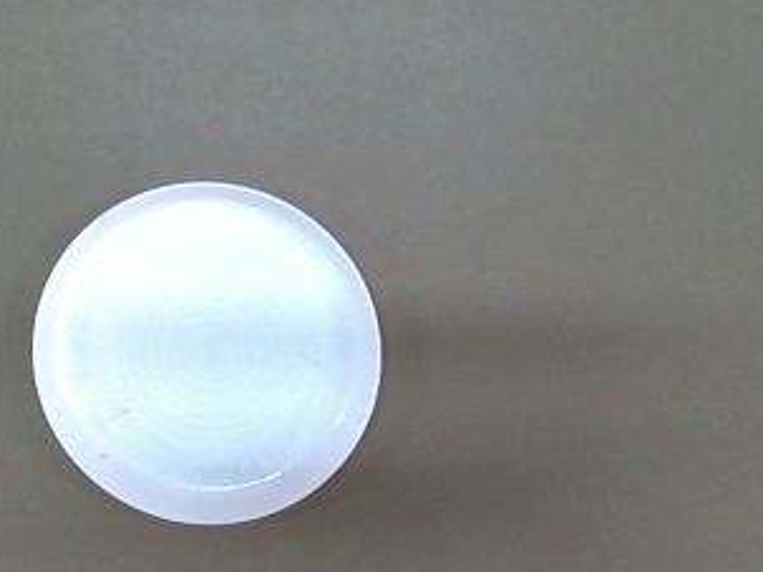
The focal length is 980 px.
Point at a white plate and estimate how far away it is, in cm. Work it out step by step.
Location: (210, 351)
Edge pixels: (33, 354), (381, 354)
Apparent size = 381 − 33 = 348 px
Actual size ≈ 18.5 cm
Depth = focal length × actual size ÷ apparent size = 980 × 18.5 ÷ 348 = 52.1 cm
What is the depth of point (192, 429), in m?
0.538
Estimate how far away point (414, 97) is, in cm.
50.6
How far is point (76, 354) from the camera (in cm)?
52.9
